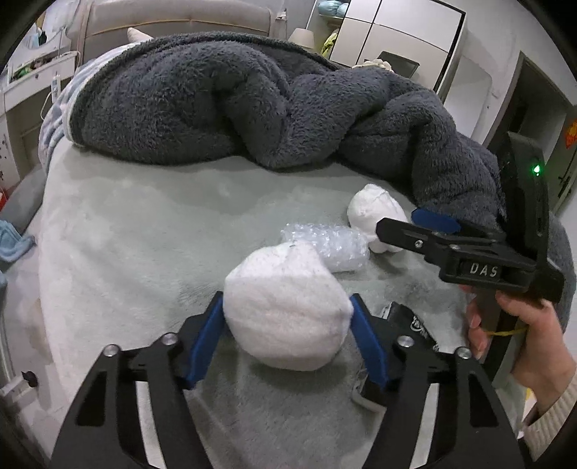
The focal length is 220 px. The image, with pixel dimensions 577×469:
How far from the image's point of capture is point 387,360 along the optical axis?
0.065 meters

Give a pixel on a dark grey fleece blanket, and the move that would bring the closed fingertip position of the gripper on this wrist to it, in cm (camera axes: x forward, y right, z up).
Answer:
[252,97], offset (5.7, -3.3, 17.6)

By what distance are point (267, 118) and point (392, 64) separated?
195.3cm

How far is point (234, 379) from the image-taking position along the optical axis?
10.1 cm

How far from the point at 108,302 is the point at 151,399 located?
103 mm

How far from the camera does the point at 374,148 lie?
0.861 feet

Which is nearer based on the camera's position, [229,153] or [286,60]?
[229,153]

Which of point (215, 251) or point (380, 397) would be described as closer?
point (380, 397)

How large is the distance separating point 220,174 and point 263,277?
16.2cm

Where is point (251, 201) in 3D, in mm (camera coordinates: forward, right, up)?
(206, -33, 36)

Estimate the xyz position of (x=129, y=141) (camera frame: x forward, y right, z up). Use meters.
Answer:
(0.178, -0.170, 0.105)

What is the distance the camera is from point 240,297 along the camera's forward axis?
0.100m

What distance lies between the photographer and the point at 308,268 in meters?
0.104

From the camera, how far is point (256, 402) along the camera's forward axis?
0.309 feet

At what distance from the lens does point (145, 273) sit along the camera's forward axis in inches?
5.05

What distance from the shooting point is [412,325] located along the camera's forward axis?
12.5 centimetres

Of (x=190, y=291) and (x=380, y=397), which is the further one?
(x=190, y=291)

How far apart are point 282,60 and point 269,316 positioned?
15.50 inches
